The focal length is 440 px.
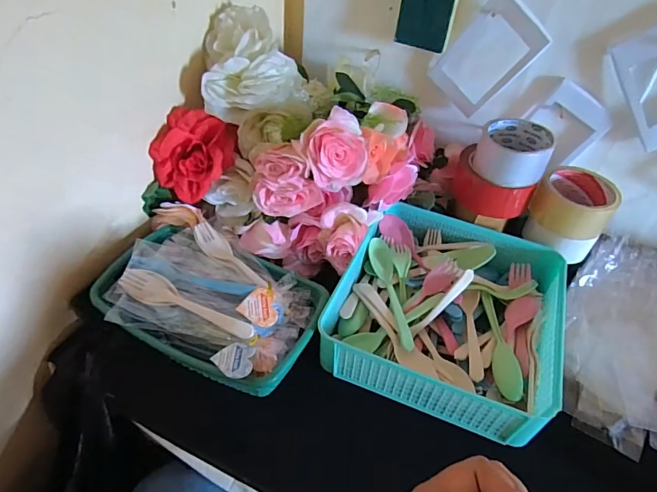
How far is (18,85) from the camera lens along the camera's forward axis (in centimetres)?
38.3

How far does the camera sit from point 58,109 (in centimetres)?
41.8

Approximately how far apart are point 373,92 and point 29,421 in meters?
0.585

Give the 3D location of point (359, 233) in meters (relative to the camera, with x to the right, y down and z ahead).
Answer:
(0.038, -0.015, 0.536)

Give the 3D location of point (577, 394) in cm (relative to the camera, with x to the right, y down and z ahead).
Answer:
(28.6, 17.0, 49.0)

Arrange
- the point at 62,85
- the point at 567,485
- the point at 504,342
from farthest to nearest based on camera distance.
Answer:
the point at 567,485 > the point at 504,342 > the point at 62,85

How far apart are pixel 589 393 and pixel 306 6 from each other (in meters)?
0.642

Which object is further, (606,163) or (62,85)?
(606,163)

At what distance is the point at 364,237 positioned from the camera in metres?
0.547

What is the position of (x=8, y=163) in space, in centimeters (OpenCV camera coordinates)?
(-28.1, -7.3, 39.8)

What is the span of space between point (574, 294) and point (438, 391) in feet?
0.875

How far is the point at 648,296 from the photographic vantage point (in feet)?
1.858

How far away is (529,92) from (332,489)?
66.0cm

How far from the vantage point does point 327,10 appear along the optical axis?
629 millimetres

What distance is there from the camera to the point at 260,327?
45.9cm

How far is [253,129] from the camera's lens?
1.806 feet

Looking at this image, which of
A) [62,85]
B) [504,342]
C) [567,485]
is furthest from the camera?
[567,485]

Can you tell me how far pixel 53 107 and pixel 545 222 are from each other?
0.571 meters

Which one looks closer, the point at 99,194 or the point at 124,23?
the point at 124,23

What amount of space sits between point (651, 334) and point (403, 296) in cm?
32.6

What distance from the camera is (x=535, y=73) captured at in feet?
1.868

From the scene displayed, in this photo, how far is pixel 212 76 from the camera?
0.516 meters

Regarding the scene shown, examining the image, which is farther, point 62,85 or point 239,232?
point 239,232
